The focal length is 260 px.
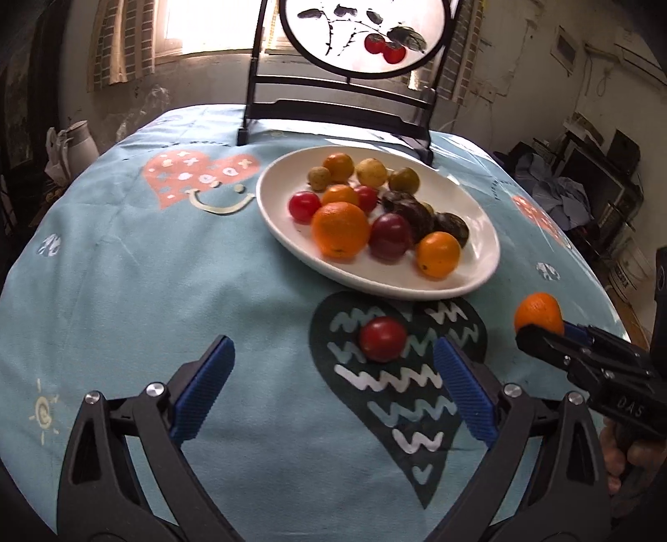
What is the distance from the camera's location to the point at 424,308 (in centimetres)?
19.2

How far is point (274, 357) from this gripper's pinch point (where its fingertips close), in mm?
47

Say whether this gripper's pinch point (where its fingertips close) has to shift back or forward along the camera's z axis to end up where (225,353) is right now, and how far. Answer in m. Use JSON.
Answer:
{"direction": "back", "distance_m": 0.030}

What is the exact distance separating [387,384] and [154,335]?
0.157 metres

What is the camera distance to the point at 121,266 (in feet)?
0.516

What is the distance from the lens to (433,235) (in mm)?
200

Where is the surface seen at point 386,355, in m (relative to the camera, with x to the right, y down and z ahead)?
(0.033, 0.056, 0.149)

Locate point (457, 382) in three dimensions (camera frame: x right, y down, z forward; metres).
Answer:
(0.049, 0.047, 0.086)

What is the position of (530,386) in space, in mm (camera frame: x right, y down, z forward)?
(171, 106, 154)

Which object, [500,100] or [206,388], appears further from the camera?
[500,100]

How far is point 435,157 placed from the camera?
0.465m

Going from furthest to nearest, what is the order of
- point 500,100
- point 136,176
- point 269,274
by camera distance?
1. point 500,100
2. point 136,176
3. point 269,274

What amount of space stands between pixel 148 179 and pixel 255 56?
0.903 ft

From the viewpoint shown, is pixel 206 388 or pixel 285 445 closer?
pixel 206 388

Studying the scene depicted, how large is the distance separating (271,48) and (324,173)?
87.1 centimetres

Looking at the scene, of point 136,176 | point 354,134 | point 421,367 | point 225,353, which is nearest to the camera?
point 225,353

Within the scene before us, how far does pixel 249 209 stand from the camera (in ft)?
0.792

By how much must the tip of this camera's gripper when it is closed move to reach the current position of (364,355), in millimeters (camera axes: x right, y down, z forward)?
(21, 26, 33)

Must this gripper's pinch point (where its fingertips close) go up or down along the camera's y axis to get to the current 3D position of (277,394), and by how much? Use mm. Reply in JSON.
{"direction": "down", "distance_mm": 41}

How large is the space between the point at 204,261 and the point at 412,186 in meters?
0.236

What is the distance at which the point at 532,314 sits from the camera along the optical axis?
122 millimetres

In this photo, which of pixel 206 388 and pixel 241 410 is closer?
pixel 206 388

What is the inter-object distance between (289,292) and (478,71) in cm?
134.5

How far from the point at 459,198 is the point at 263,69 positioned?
0.953 m

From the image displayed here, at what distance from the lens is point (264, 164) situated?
0.311m

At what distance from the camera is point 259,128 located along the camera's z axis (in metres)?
0.417

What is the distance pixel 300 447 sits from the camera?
11.3 cm
